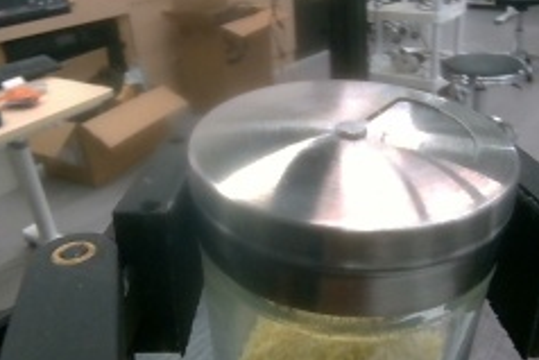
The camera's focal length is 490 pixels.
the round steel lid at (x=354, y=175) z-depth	7.2 cm
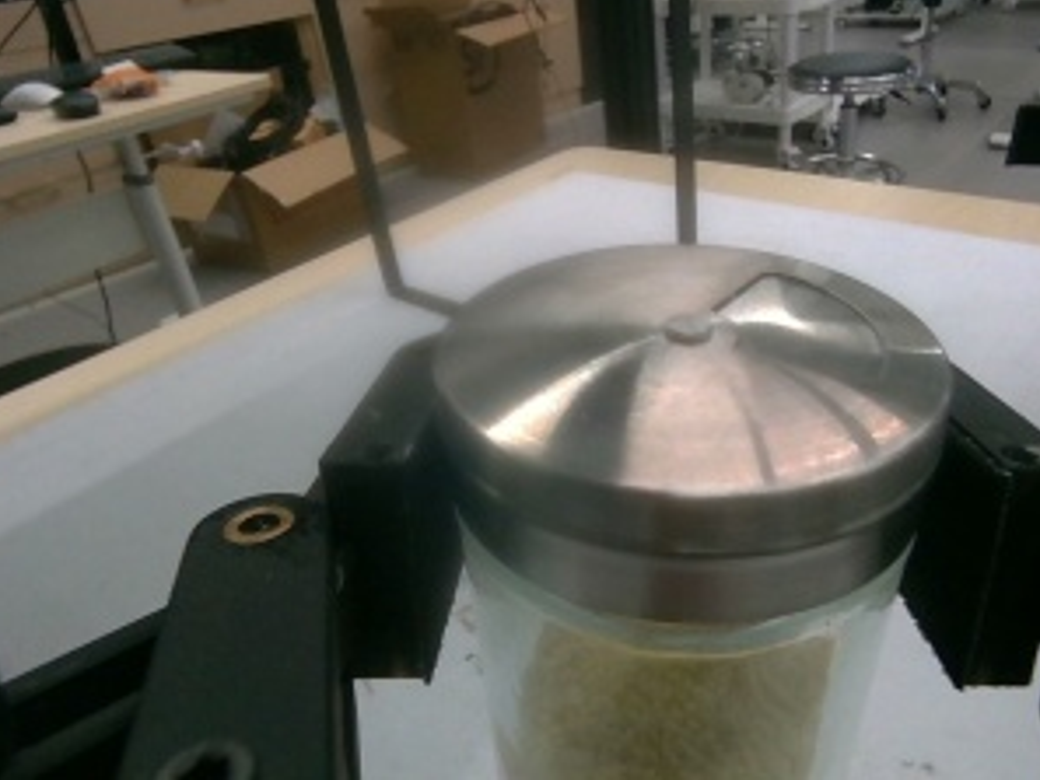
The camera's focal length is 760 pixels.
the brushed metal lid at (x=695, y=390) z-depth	7.2 cm
